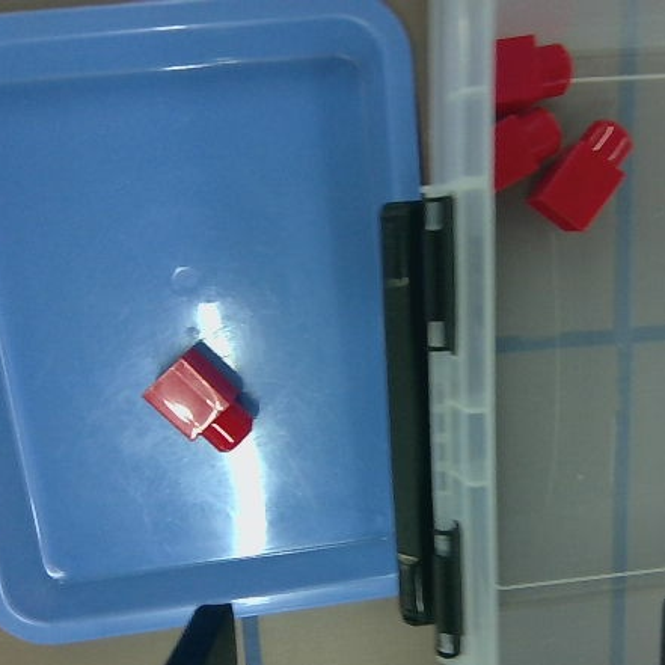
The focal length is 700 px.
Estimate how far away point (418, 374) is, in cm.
26.2
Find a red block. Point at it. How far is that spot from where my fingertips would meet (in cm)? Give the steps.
Where the fingertips would meet: pixel (444, 615), depth: about 16.0 cm
Red block: pixel (575, 189), depth: about 36.5 cm
Ahead = object depth - fingertip depth = 36.5 - 16.0 = 20.5 cm
Right of the fingertips: about 8.4 cm
Down from the fingertips: about -14.9 cm
Straight-line distance = sqrt(ahead^2 + right^2 + down^2) = sqrt(20.5^2 + 8.4^2 + (-14.9)^2) = 26.7 cm
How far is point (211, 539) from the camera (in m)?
0.421
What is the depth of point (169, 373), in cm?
37.1
